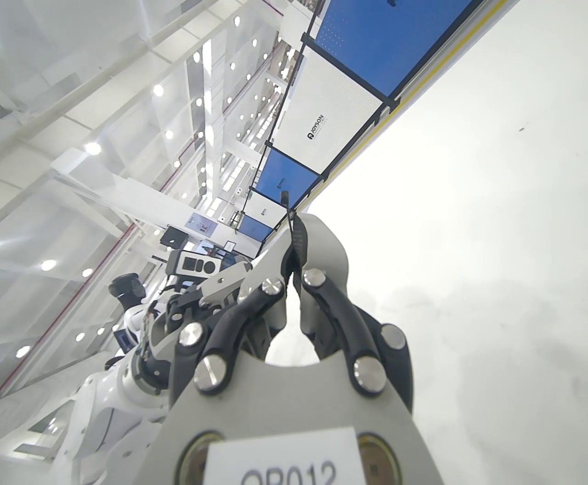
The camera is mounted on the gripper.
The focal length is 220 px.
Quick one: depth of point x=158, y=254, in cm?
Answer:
553.2 centimeters, roughly.
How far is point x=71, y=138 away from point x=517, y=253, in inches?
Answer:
That's roughly 208.0 inches.
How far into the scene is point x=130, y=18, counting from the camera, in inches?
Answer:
Depth: 145.2 inches.
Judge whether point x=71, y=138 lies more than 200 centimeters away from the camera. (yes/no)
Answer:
Yes.
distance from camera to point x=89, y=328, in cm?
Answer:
Close to 524.5 centimeters.
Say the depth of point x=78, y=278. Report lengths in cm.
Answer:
Around 467.6 centimeters.
